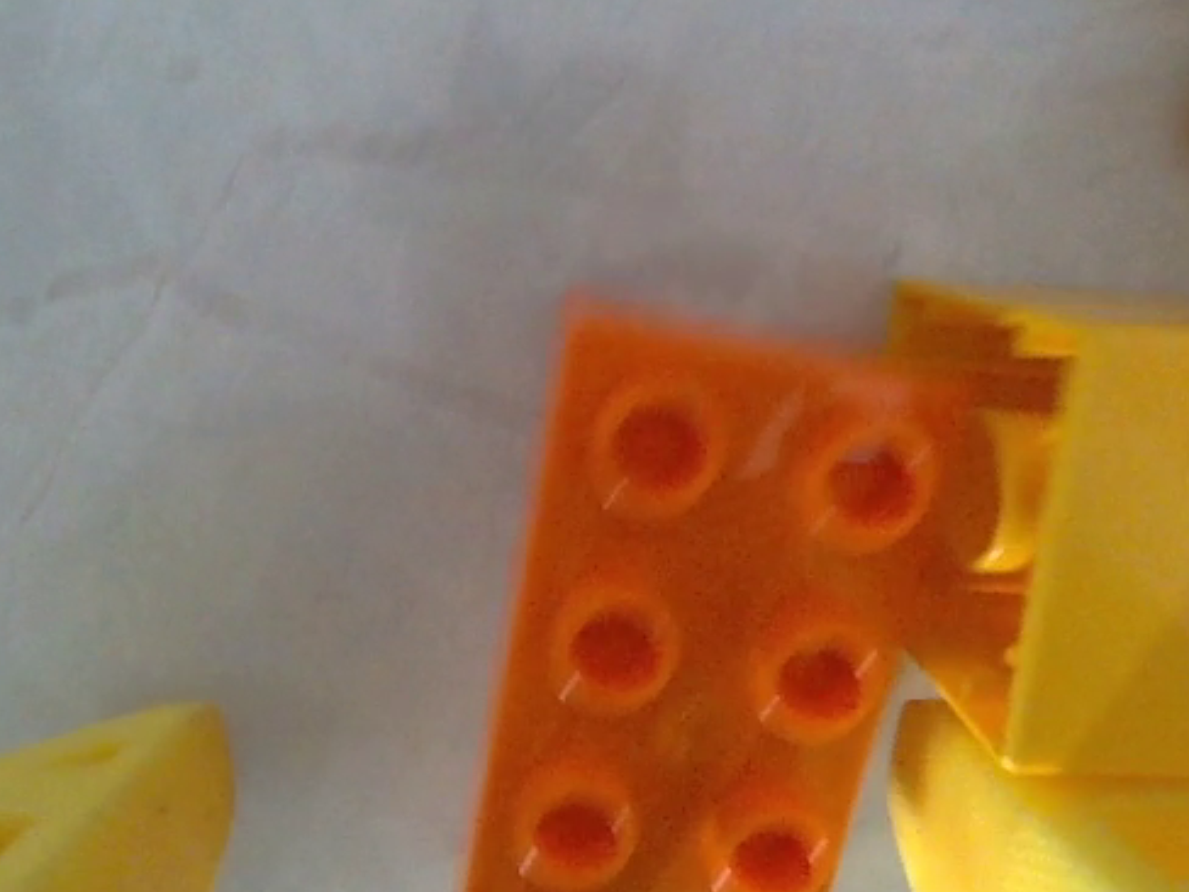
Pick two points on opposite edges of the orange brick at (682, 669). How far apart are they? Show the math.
Real size ≈ 3.1 cm
Edges: (512, 638), (881, 707)
Size in the image = sqrt((881 - 512)^2 + (707 - 638)^2) = 375 px
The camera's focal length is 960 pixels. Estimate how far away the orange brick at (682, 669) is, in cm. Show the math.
Depth = focal length * real size / size in the image = 960 * 3.1 / 375 = 7.9 cm
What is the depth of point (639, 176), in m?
0.087
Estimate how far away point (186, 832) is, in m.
0.083
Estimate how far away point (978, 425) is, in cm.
7.2
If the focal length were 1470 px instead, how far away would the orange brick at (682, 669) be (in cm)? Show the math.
Depth = focal length * real size / size in the image = 1470 * 3.1 / 375 = 12.2 cm
